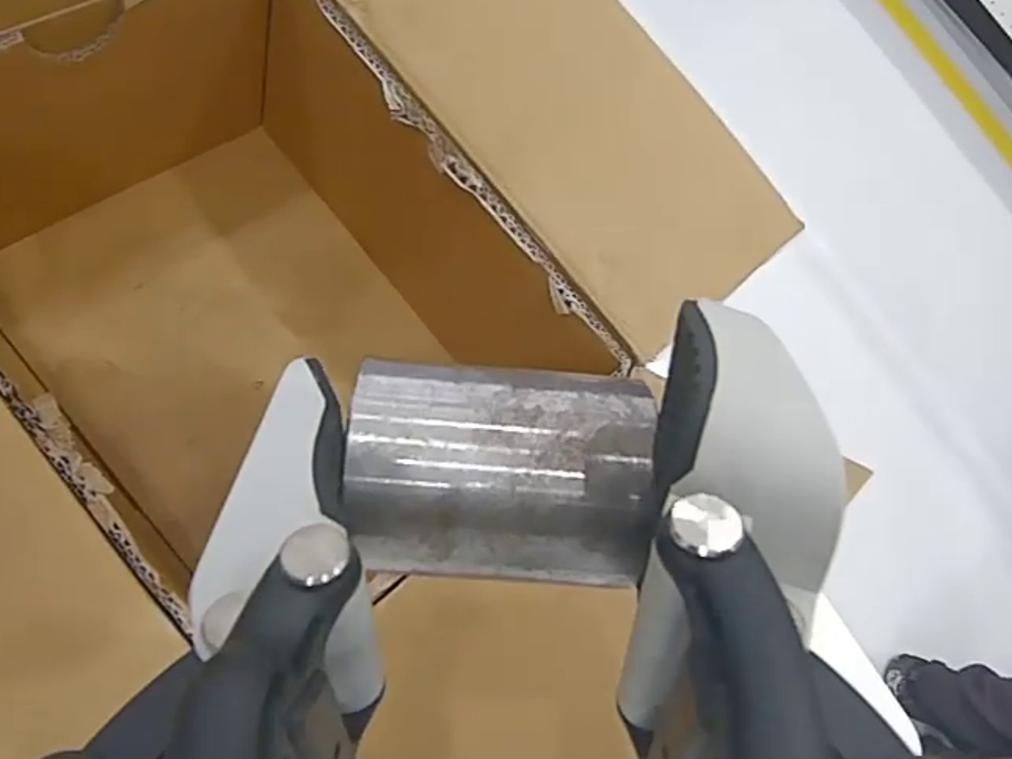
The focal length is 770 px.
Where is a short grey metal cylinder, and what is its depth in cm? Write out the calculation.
Location: (495, 490)
Edges: (487, 579), (499, 368)
Span in pixels = sqrt((499 - 487)^2 + (579 - 368)^2) = 211 px
Actual span: about 3.3 cm
Distance = focal length * actual span / span in pixels = 770 * 3.3 / 211 = 12.0 cm
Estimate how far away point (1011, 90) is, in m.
2.006
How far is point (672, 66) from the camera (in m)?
0.416
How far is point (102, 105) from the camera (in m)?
0.409
